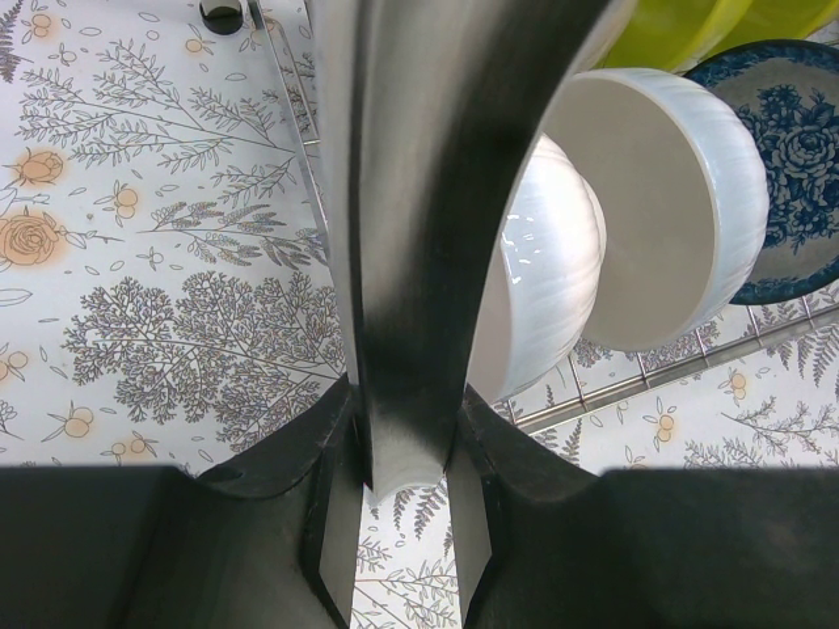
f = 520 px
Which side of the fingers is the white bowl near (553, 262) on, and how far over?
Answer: right: 0.044 m
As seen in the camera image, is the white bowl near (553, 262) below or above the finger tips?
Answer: above
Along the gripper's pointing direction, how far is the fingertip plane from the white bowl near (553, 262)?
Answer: ~0.029 m
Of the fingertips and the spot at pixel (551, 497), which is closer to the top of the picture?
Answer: the fingertips
